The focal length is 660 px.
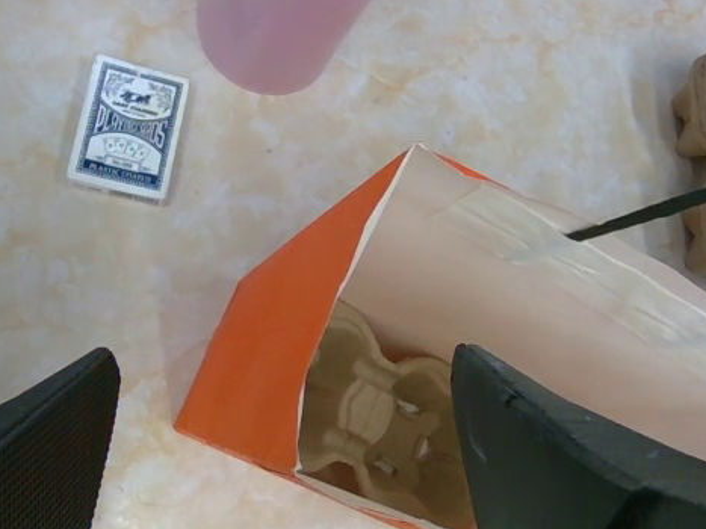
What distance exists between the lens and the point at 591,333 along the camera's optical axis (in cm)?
30.1

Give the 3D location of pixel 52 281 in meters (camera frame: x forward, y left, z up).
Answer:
(0.404, 0.195, -0.011)

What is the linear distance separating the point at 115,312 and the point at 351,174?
0.202 metres

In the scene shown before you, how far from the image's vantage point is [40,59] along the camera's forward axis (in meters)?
0.429

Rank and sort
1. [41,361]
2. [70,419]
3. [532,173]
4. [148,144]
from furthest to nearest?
1. [532,173]
2. [148,144]
3. [41,361]
4. [70,419]

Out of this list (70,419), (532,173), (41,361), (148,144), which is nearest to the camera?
(70,419)

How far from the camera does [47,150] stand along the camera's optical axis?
41.9 cm

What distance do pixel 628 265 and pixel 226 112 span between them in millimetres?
319

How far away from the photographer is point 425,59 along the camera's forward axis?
54.9 centimetres

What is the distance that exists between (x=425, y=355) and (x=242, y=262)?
141mm

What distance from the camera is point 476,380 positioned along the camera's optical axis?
0.131 meters

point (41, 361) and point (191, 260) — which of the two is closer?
point (41, 361)

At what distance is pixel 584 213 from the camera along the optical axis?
0.578 m

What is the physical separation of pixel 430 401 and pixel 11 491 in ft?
1.223

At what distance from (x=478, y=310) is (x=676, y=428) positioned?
101mm

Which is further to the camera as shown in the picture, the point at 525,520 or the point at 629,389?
the point at 629,389

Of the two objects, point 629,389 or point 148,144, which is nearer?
point 629,389

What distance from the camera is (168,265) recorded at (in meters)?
0.434

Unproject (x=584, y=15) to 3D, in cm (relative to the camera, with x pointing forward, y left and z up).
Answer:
(62.5, -21.0, 22.8)

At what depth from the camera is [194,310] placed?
17.13 inches

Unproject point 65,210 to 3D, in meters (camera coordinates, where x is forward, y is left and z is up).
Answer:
(0.415, 0.190, 0.036)

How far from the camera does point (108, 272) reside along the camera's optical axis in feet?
1.373

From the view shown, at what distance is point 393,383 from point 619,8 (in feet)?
1.460
